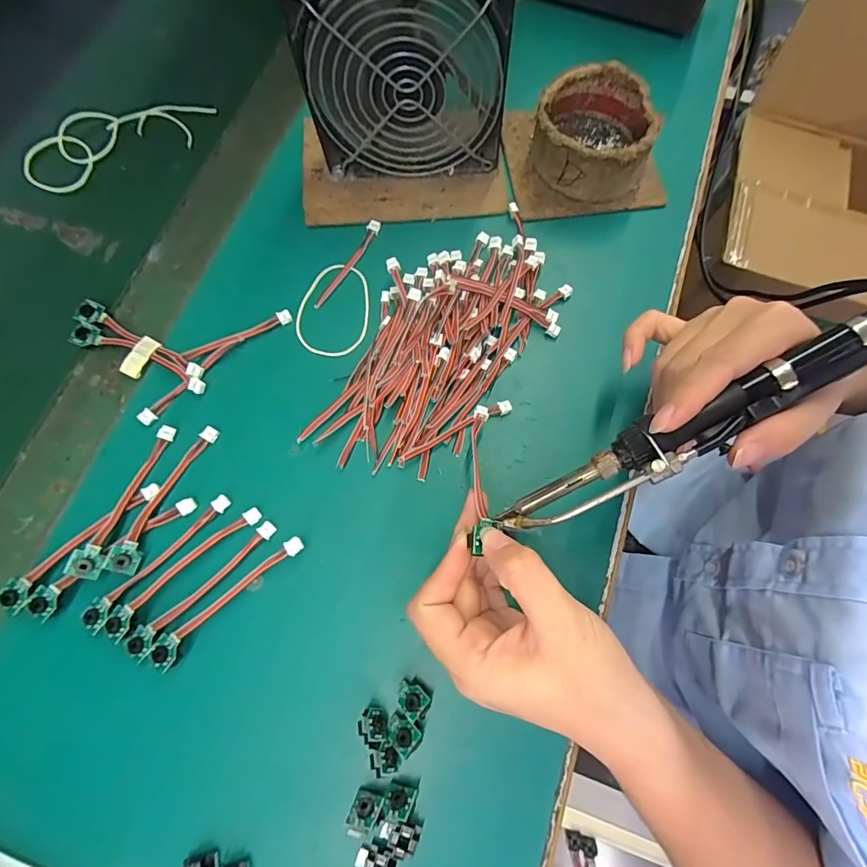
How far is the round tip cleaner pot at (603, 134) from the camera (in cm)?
32.2
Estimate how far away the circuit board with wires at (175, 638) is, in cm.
23.9
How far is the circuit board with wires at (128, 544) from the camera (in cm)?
25.5
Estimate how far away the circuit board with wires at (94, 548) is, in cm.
25.0
